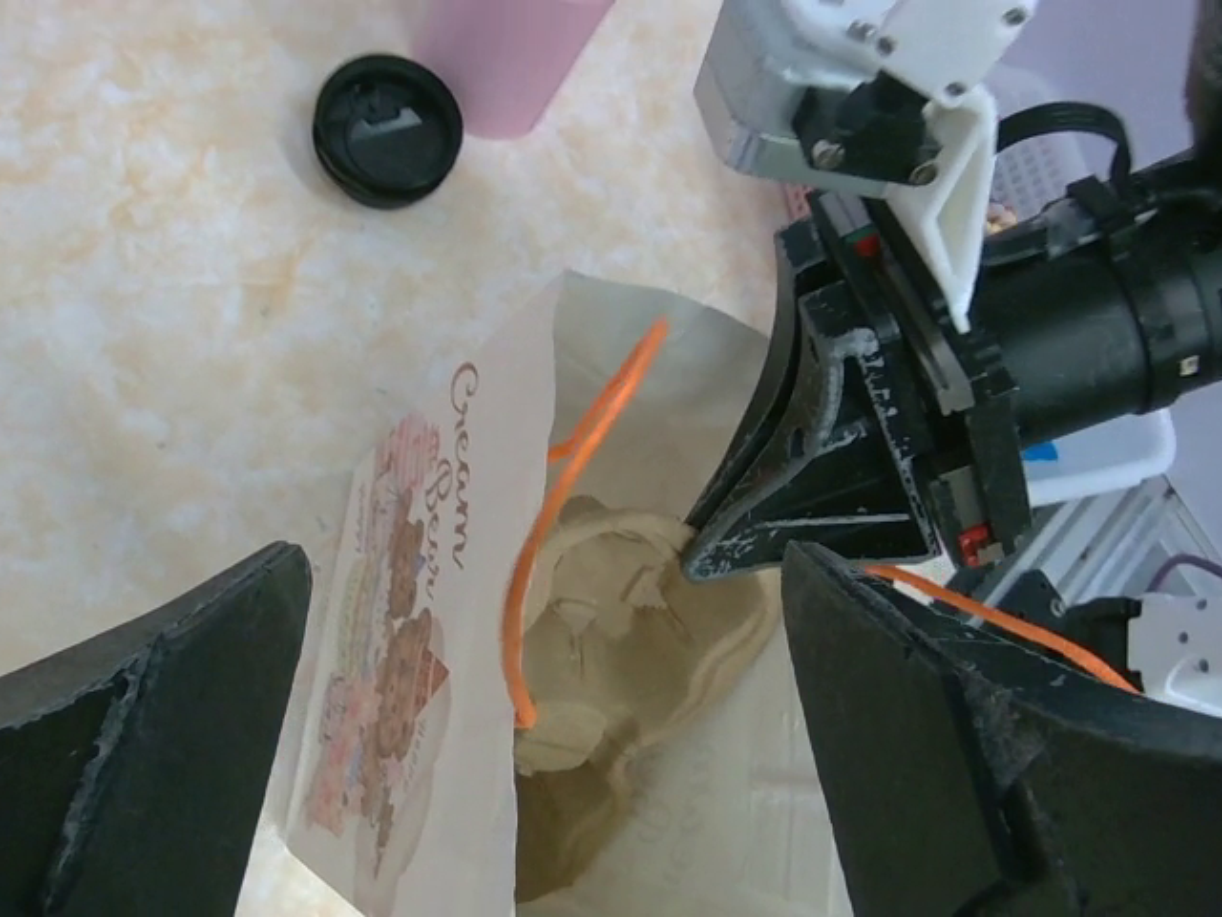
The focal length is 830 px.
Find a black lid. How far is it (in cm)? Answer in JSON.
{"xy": [384, 106], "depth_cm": 53.2}
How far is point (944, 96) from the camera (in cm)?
15.1
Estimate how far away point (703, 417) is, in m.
0.315
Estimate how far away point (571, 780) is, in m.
0.342
